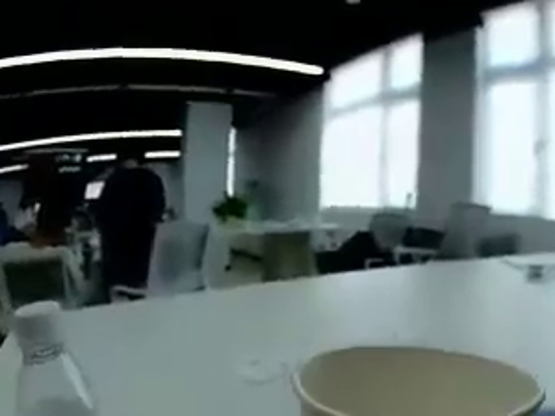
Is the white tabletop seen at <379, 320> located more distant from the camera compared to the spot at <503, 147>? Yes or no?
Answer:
No.
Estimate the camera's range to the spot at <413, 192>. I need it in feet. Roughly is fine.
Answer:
11
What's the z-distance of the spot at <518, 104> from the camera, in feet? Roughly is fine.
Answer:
8
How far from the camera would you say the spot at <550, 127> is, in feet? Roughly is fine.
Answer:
7
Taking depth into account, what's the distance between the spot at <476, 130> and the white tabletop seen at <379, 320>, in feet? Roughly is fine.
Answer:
9
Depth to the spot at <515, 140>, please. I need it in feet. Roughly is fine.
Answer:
8
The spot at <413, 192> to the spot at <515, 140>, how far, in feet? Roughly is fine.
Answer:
4
